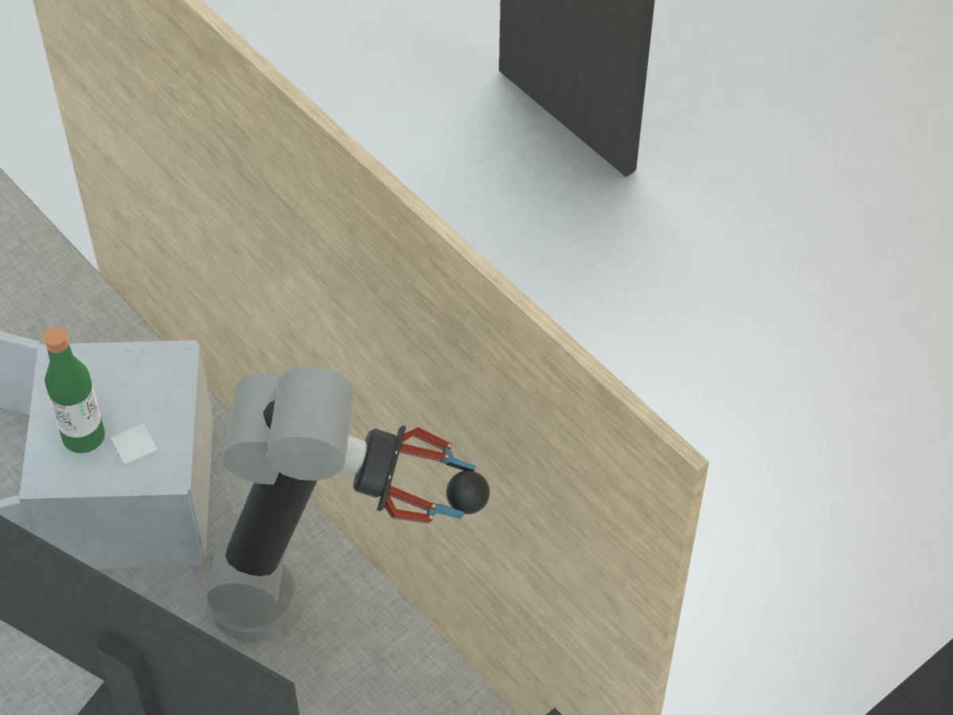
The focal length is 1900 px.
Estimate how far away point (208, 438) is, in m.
2.849
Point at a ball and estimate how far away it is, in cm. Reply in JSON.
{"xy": [468, 492], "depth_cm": 242.4}
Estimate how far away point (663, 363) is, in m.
3.736
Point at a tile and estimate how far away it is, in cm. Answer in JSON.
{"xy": [134, 445], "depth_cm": 265.1}
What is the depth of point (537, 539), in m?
2.763
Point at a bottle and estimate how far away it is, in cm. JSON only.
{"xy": [71, 396], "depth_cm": 254.2}
